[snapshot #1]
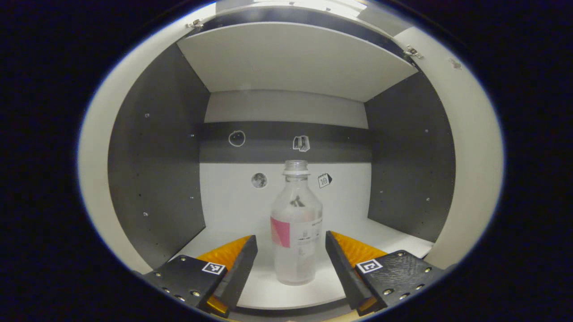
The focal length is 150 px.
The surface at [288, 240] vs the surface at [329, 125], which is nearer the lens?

surface at [288, 240]

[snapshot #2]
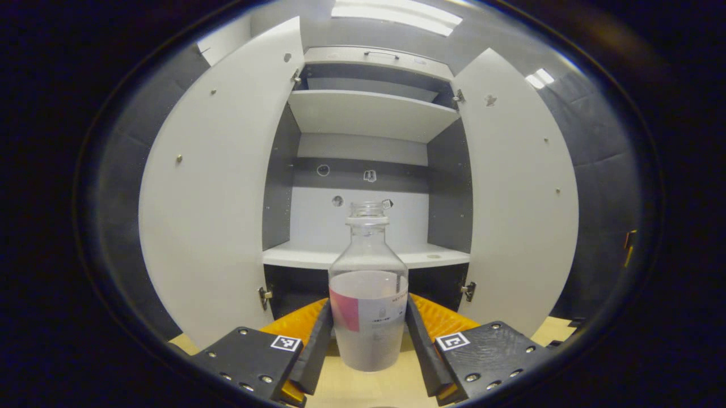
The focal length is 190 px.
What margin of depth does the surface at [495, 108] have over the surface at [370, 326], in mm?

159

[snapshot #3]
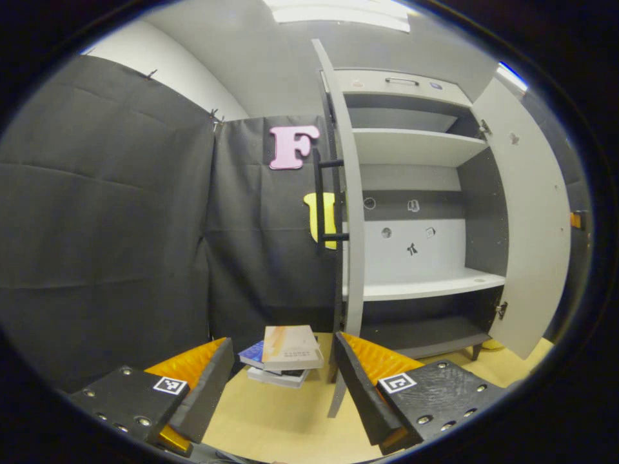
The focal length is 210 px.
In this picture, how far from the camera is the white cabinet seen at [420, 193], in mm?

686

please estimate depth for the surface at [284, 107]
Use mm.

1213

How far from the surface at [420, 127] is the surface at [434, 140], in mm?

228

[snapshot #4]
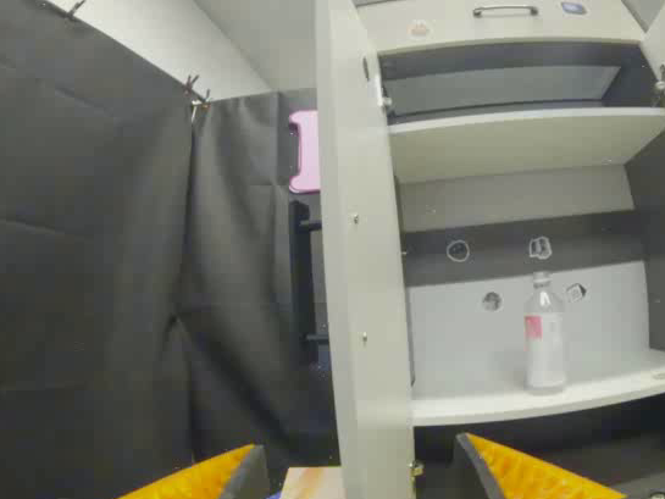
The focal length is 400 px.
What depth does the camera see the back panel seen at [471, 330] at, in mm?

717

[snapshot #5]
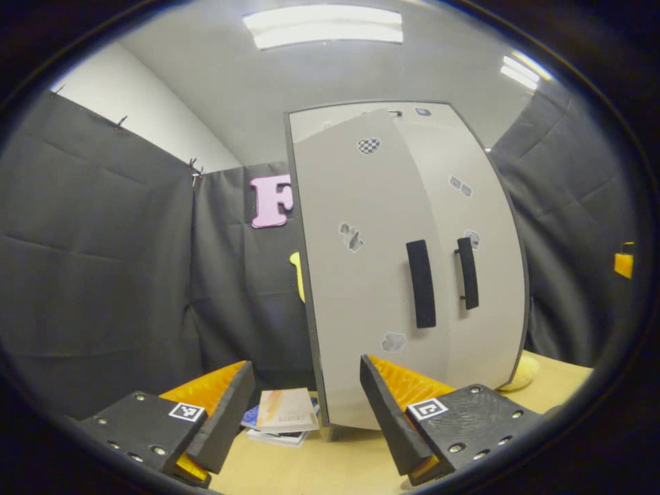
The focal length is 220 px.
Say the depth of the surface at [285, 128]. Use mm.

246

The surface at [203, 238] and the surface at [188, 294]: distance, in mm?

160

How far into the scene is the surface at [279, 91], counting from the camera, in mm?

814

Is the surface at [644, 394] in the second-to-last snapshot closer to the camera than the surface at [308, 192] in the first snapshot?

No

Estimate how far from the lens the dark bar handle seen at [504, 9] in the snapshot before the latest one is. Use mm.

496

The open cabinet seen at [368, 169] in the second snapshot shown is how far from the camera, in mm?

643

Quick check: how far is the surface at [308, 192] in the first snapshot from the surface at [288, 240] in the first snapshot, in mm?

68

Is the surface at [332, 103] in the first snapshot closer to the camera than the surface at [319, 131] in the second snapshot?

Yes

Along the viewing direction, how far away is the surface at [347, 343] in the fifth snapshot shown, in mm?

182

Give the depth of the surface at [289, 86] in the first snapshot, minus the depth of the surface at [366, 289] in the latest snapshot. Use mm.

160

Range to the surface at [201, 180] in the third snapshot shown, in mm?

477

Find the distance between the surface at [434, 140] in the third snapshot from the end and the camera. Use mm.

460

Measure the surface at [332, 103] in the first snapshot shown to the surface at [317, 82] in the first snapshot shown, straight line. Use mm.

97

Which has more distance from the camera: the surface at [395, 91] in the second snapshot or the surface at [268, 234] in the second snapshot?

surface at [395, 91] in the second snapshot

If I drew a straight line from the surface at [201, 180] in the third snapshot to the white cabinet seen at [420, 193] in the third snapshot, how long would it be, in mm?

732

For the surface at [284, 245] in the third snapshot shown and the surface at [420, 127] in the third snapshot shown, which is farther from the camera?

surface at [420, 127] in the third snapshot shown

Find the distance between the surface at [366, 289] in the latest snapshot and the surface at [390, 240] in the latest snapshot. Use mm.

51

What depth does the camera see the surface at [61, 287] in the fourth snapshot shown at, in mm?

679

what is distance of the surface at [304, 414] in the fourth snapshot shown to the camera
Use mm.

913

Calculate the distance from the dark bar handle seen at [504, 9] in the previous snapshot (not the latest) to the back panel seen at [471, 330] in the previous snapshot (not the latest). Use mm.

682

